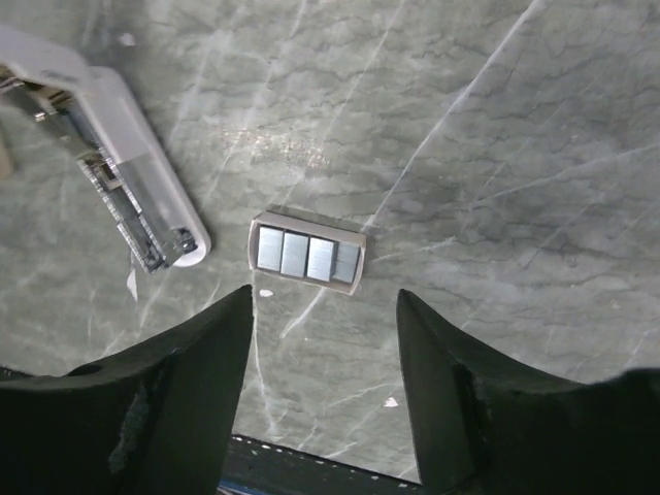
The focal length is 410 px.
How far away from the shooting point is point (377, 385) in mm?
252

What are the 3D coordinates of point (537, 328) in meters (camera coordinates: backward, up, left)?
(-0.213, -0.044, -0.106)

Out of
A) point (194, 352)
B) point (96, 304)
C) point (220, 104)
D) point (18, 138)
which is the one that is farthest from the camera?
point (96, 304)

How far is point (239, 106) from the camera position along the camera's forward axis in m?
0.188

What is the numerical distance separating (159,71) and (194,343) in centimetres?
15.0

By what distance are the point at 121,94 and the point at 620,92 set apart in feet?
0.707

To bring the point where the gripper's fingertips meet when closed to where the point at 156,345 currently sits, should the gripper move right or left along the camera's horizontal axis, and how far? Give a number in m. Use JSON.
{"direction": "left", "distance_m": 0.035}

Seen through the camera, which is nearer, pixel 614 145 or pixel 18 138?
pixel 614 145

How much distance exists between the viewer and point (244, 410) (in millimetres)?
288

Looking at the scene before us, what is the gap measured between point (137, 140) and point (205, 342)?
0.449 ft

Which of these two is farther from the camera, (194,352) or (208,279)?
(208,279)

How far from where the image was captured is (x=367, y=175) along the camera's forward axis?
192mm

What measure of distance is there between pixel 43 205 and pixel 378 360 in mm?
218

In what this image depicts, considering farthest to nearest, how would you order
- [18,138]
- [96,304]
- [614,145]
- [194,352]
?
[96,304]
[18,138]
[614,145]
[194,352]

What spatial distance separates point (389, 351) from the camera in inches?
9.38

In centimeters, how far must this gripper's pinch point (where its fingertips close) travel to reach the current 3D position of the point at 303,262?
6.0

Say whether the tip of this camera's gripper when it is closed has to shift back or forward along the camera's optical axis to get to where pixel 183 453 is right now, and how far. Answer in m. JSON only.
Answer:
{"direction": "back", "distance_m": 0.066}

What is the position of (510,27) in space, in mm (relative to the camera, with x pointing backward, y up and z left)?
(-155, 84, -67)

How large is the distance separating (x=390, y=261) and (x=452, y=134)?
70mm

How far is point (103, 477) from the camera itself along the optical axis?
61 mm

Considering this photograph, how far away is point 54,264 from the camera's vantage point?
257 millimetres

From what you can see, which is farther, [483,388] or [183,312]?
[183,312]

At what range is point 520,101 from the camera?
0.166m

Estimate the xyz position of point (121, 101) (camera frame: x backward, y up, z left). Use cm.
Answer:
(-18.8, 6.7, 10.1)

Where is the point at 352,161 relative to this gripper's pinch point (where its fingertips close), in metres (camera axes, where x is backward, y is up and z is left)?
(-0.041, 0.058, -0.012)

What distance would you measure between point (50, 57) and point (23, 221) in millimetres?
133

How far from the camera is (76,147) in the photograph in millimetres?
176
